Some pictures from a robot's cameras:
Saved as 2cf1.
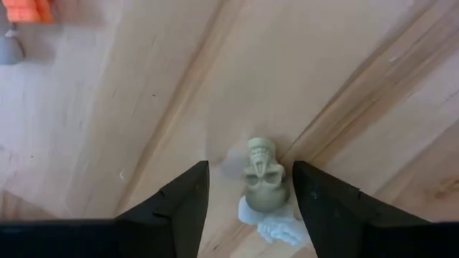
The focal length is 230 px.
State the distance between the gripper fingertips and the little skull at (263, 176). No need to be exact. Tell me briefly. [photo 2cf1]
Roughly 1 centimeter.
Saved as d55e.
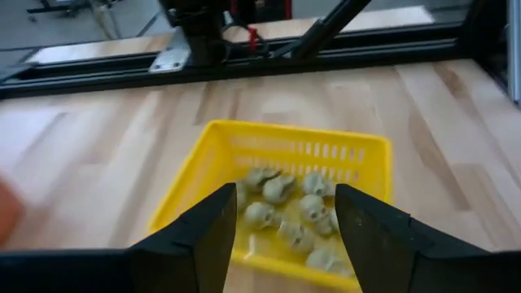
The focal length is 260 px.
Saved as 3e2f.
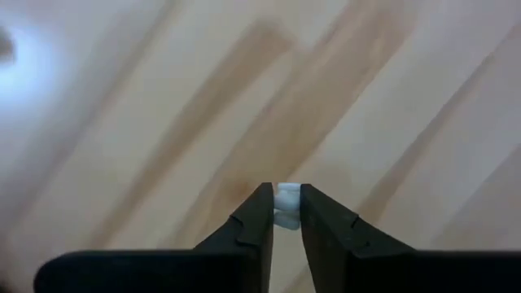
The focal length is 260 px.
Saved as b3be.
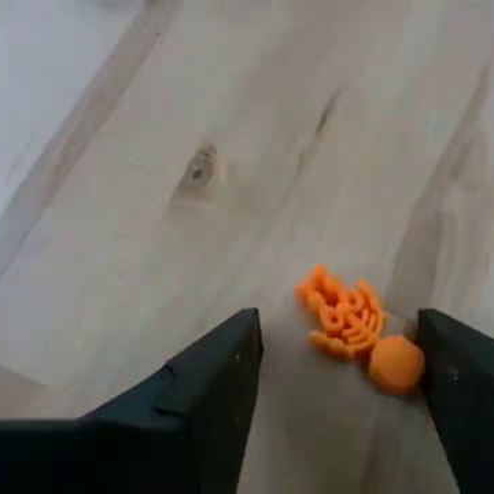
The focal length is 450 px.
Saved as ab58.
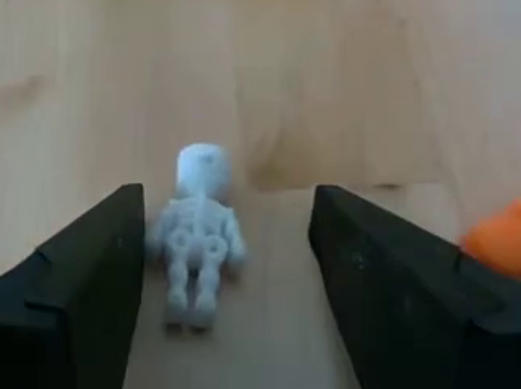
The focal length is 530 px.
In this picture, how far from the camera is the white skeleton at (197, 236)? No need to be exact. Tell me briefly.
Estimated at 10 centimeters.
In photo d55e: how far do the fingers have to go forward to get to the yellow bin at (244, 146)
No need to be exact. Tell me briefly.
I'd say 13 centimeters.
